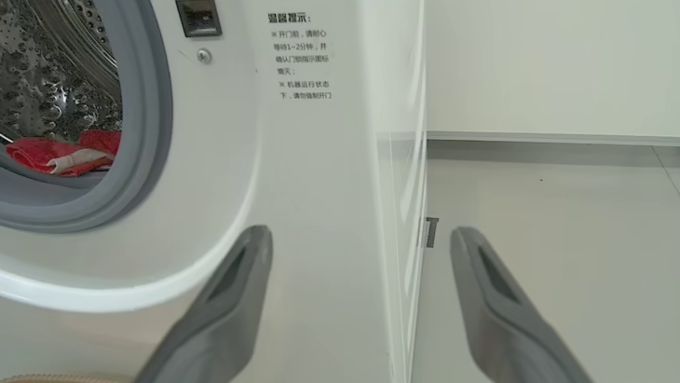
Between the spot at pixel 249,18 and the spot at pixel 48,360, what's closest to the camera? The spot at pixel 249,18.
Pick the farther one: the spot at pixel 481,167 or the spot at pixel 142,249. The spot at pixel 481,167.
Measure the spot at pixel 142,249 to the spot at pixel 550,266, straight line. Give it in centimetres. 59.6 centimetres.
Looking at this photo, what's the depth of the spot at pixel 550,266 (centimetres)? 70.6 centimetres.
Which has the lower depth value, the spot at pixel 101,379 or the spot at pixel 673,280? The spot at pixel 101,379.
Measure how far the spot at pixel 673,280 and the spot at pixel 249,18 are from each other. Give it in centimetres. 71.3 centimetres.
